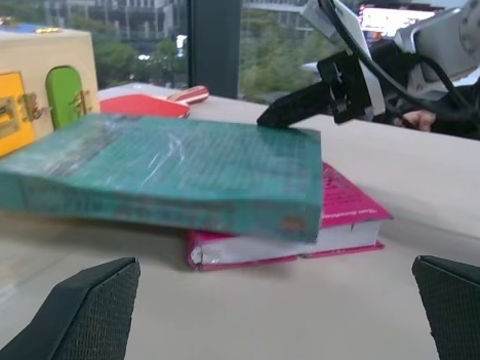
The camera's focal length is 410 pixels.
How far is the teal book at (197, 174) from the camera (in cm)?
31.7
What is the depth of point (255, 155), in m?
0.34
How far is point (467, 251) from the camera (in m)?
0.33
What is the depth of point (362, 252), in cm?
31.9
